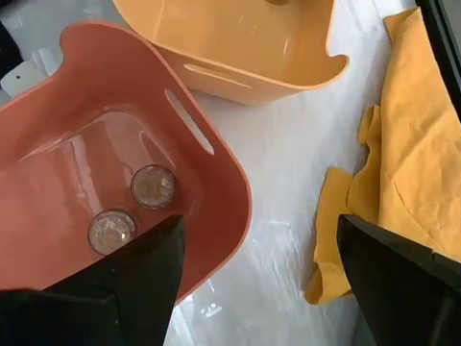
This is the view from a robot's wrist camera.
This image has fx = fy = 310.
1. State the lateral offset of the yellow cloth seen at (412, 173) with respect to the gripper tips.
18.0 centimetres to the right.
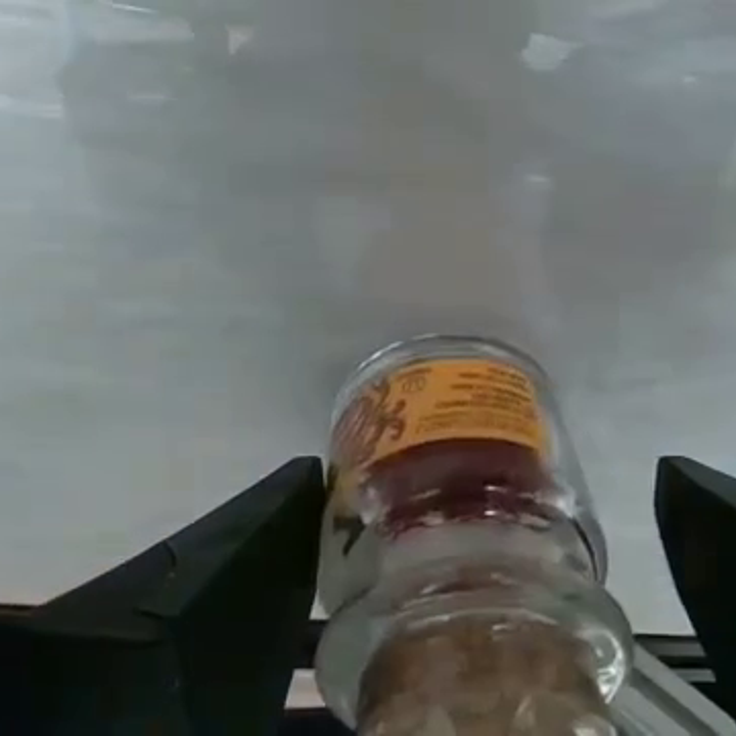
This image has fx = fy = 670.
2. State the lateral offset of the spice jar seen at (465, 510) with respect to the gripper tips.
0.7 centimetres to the left.
